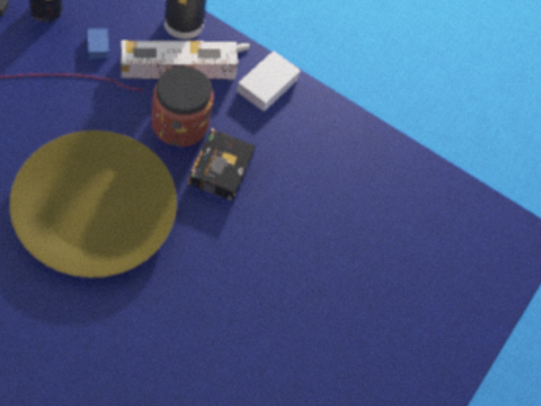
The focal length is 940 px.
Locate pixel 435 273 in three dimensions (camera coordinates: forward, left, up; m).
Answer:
(1.364, -0.226, -0.096)

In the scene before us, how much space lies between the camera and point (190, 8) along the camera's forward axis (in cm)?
144.0

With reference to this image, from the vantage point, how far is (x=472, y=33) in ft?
8.57

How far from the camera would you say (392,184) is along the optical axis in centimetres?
142.5

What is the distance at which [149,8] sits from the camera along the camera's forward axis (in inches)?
60.04

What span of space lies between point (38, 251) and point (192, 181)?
0.24 m

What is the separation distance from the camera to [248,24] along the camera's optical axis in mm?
2523

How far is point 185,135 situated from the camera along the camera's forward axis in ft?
4.50

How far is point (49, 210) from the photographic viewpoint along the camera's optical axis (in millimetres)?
1314

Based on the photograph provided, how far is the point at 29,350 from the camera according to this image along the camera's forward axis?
1.22 metres

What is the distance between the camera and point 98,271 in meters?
1.26

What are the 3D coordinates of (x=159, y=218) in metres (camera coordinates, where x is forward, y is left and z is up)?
(1.322, 0.157, -0.022)

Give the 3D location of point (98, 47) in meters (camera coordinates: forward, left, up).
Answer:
(1.449, 0.271, 0.244)
